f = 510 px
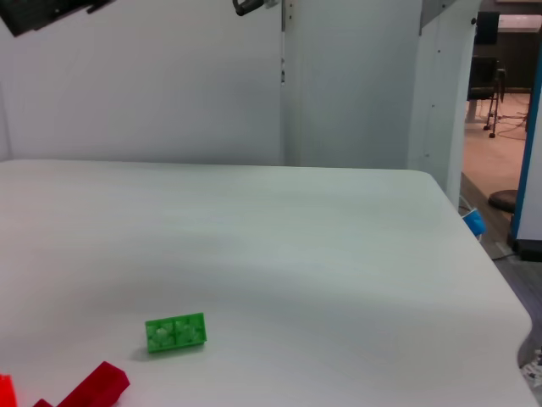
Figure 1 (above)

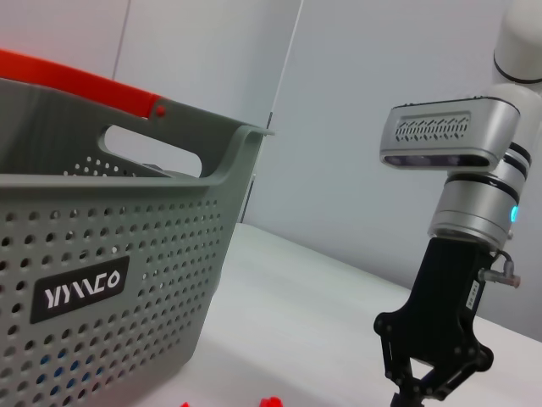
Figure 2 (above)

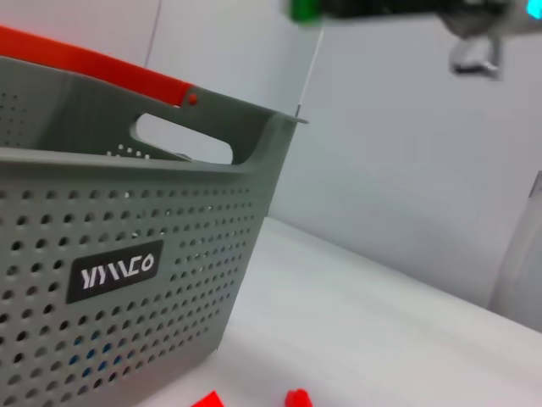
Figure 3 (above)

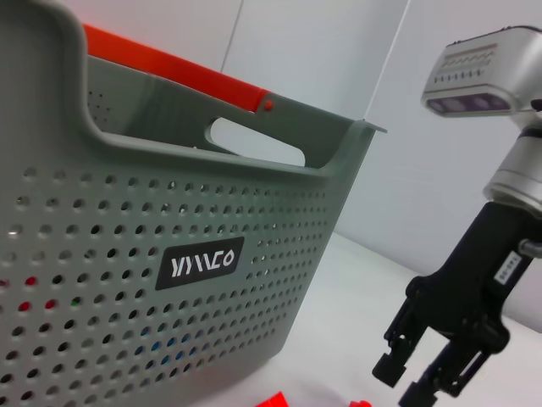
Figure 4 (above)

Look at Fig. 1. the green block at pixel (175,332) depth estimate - 28.4 cm
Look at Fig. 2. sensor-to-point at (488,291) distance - 80.8 cm
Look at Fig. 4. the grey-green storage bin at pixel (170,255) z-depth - 23.3 cm
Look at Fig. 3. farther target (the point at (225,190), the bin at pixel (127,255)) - The point at (225,190)
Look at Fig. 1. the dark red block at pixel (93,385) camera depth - 23.6 cm
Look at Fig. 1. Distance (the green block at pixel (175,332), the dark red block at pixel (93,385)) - 5.7 cm
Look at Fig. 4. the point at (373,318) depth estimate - 57.6 cm
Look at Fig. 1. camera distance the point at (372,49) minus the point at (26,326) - 38.4 cm
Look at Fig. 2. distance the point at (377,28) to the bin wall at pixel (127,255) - 67.9 cm
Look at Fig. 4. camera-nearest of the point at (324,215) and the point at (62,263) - The point at (62,263)
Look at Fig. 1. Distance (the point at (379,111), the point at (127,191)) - 35.9 cm
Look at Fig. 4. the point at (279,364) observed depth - 40.5 cm
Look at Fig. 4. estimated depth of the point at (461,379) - 32.4 cm
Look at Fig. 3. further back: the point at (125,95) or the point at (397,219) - The point at (397,219)
